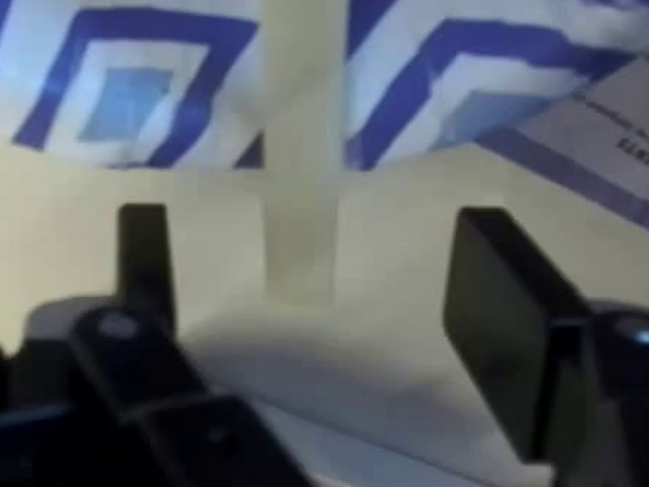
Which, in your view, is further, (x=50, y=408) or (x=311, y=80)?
(x=311, y=80)

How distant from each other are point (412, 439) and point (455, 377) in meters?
0.03

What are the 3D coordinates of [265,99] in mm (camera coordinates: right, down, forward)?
(-8, -20, 147)

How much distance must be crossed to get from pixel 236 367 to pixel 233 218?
0.05 m

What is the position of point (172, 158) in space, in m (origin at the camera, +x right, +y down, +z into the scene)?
(-0.021, -0.012, 0.152)

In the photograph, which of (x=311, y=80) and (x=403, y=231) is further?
(x=403, y=231)

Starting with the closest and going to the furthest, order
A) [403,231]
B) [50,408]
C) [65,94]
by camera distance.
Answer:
[50,408] → [65,94] → [403,231]

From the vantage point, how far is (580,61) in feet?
0.50

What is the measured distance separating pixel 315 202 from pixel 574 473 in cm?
4.9

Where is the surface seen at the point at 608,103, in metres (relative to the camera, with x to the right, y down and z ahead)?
(0.050, -0.026, 0.207)

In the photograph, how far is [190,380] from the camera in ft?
0.38

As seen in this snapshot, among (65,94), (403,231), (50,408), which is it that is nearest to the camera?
(50,408)

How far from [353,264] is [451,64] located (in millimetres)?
85

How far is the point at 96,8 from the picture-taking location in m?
0.15

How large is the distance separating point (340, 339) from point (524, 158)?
62 millimetres

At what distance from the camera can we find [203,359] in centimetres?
24.7

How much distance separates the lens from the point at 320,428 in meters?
0.27

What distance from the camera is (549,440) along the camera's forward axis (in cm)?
14.5

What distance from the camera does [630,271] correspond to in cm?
24.8

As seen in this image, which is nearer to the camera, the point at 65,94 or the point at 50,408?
the point at 50,408

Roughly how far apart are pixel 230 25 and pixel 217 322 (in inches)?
3.83

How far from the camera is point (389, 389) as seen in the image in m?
0.27

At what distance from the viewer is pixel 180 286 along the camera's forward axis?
0.748 feet
